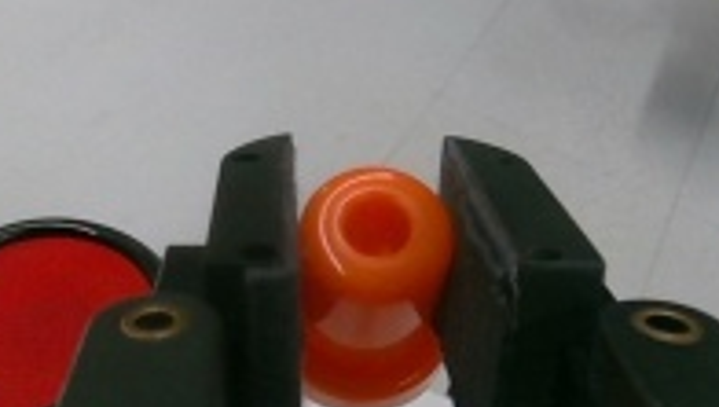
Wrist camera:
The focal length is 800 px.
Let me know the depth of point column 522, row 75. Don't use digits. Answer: three hundred seventeen millimetres
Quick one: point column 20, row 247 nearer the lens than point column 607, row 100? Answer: yep
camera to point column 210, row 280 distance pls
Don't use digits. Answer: eighty-one millimetres
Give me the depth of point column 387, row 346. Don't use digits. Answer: one hundred four millimetres
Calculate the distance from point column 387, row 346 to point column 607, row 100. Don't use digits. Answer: two hundred thirty-eight millimetres
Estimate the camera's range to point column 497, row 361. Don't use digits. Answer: eighty-four millimetres
